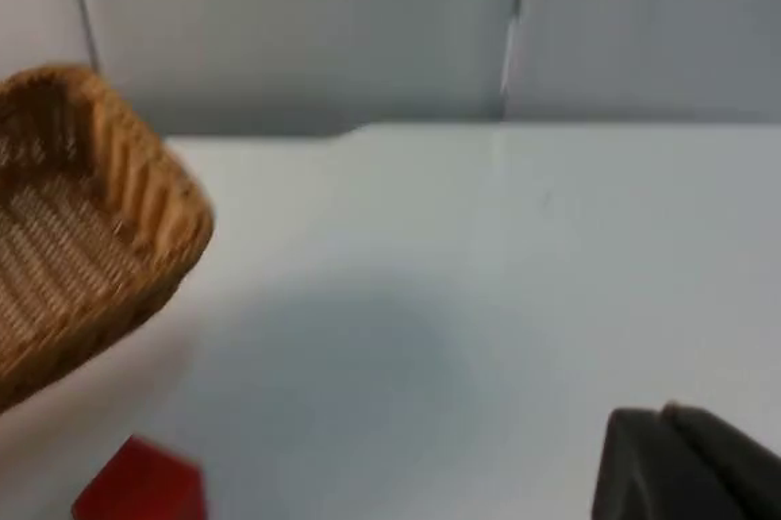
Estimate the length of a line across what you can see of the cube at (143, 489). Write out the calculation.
True size ≈ 6.4 cm
Opposite edges: (84, 489), (204, 489)
Size in pixels = 204 - 84 = 120 px
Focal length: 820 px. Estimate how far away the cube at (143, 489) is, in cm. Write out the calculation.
Distance from the camera = focal length × true size / size in pixels = 820 × 6.4 / 120 = 43.7 cm
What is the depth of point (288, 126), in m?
0.85
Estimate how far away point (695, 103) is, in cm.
82.2
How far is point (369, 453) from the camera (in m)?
0.53
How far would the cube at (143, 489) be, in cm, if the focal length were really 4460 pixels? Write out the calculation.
Distance from the camera = focal length × true size / size in pixels = 4460 × 6.4 / 120 = 237.9 cm
